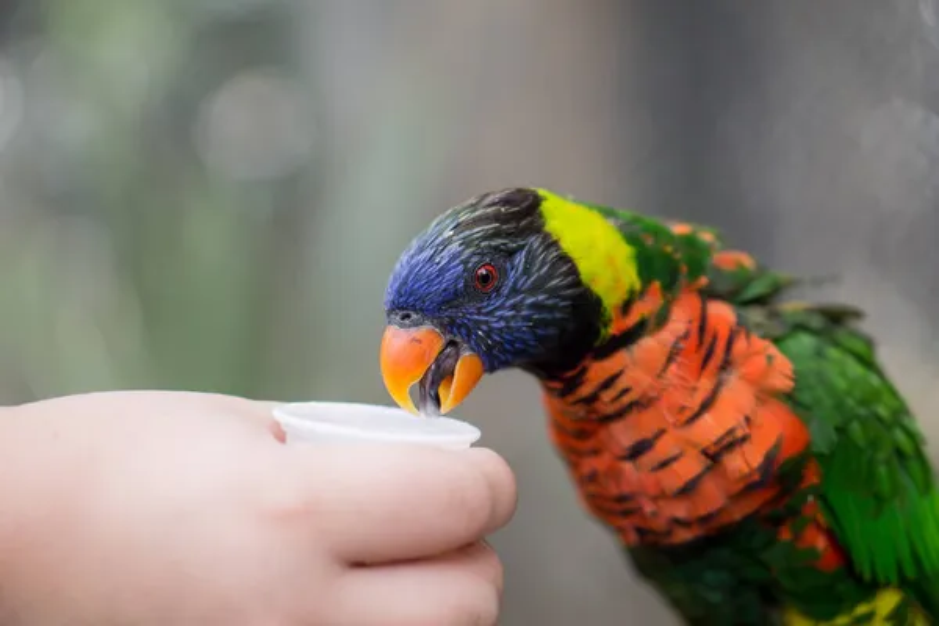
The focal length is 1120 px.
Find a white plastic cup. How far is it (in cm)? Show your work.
Location: (370, 426)
Endpoints: (274, 418), (481, 434)
Apparent span = sqrt((481 - 274)**2 + (434 - 418)**2) = 208 px
Actual span ~ 4.4 cm
Distance = focal length * actual span / apparent span = 1120 * 4.4 / 208 = 23.7 cm
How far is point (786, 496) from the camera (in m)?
0.304
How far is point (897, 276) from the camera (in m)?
0.346
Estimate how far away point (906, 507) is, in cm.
32.0
